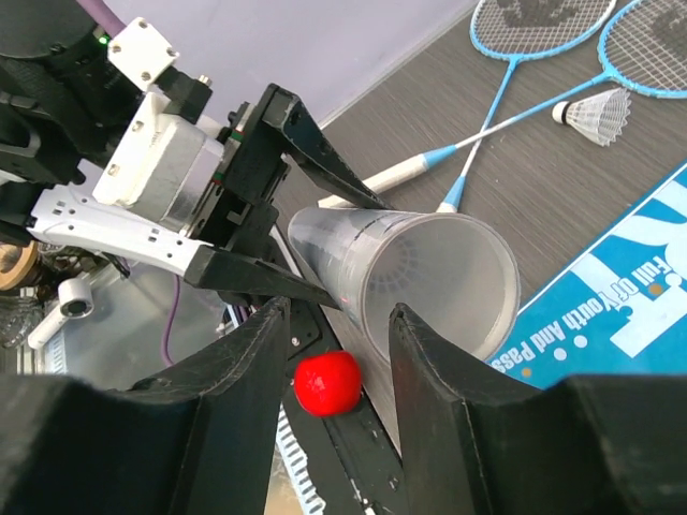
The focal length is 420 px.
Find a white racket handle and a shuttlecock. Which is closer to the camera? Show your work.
White racket handle: at (413, 166), depth ~ 57.0 cm
Shuttlecock: at (597, 117), depth ~ 47.0 cm
Comparison: 47.0 < 57.0
Closer: shuttlecock
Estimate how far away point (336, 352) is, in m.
0.479
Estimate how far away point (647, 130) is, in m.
0.484
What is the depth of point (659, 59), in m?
0.507
